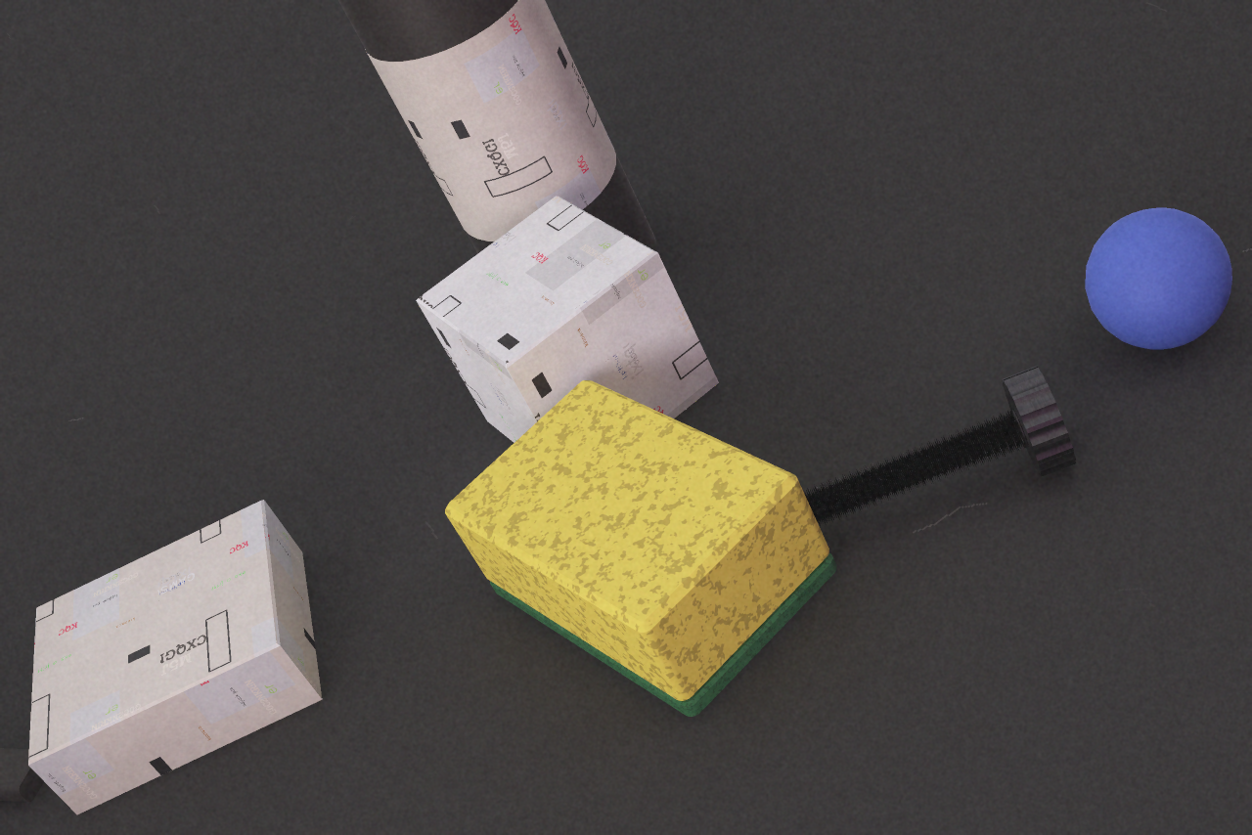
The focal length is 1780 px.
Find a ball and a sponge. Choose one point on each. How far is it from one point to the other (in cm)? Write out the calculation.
Ball: pixel (1158, 279), depth ~ 48.2 cm
Sponge: pixel (645, 542), depth ~ 47.4 cm
Difference in the image plane ~ 15.7 cm
Depth difference = 48.2 - 47.4 = 0.8 cm
Distance = sqrt(difference in the image plane**2 + depth difference**2) = sqrt(15.7**2 + 0.8**2) = 15.7 cm
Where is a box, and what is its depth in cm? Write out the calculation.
Position in the image: (171, 658)
Opposite edges: (30, 723), (307, 592)
Apparent size = sqrt((307 - 30)**2 + (723 - 592)**2) = 306 px
Real size ~ 9.1 cm
Depth = focal length * real size / apparent size = 1780 * 9.1 / 306 = 52.9 cm
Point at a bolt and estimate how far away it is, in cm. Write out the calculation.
Position in the image: (1022, 426)
Opposite edges: (811, 508), (1059, 413)
Apparent size = sqrt((1059 - 811)**2 + (508 - 413)**2) = 266 px
Real size ~ 7.2 cm
Depth = focal length * real size / apparent size = 1780 * 7.2 / 266 = 48.2 cm
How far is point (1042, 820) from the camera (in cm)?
41.3
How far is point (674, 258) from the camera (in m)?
0.634
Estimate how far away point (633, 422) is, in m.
0.512
